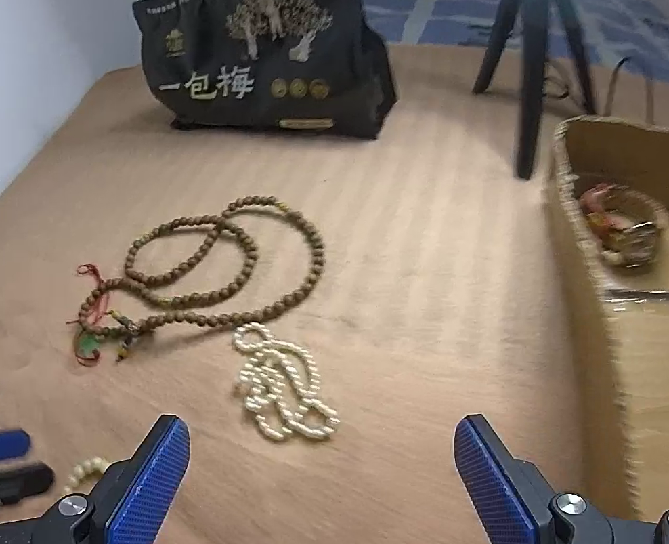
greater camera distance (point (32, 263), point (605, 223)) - Point (32, 263).
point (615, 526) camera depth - 6.1 cm.
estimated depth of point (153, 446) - 8.8 cm.
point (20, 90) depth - 42.6 cm.
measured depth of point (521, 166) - 28.2 cm.
